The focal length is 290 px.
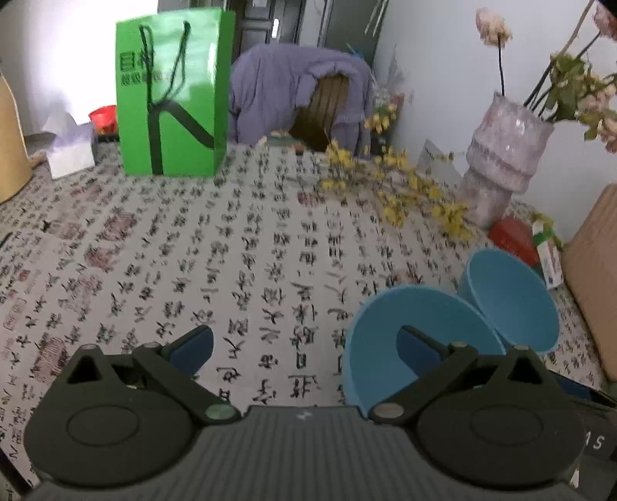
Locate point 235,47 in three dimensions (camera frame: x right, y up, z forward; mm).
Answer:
(-1110, 3304, 3580)

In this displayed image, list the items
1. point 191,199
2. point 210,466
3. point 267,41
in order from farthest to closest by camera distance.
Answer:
point 267,41 > point 191,199 > point 210,466

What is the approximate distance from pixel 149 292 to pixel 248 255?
12.5 cm

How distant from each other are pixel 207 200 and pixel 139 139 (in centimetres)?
17.0

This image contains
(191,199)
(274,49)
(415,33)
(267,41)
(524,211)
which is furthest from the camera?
(267,41)

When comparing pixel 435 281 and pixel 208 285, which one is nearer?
pixel 208 285

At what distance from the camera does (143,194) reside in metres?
0.397

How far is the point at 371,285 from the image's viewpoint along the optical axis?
33.7 centimetres

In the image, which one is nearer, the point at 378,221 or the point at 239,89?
the point at 378,221

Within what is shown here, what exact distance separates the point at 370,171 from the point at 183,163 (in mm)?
312

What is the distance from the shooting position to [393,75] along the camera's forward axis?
1.845 metres

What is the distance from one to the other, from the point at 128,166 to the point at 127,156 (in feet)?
0.067

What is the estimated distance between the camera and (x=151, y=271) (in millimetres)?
299

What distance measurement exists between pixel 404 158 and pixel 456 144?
990 mm

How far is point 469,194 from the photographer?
0.472 meters

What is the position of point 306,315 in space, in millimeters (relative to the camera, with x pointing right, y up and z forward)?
(1, -60, 295)

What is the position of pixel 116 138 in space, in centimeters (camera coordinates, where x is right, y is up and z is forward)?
(-47.1, 29.6, 56.1)

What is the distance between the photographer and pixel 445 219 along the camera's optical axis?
0.433 m

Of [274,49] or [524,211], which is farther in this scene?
[274,49]

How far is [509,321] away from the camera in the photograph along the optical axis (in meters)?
0.304

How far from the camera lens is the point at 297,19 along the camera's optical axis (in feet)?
10.772

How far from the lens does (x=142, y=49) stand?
289 millimetres

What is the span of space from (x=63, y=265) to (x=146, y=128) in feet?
0.812
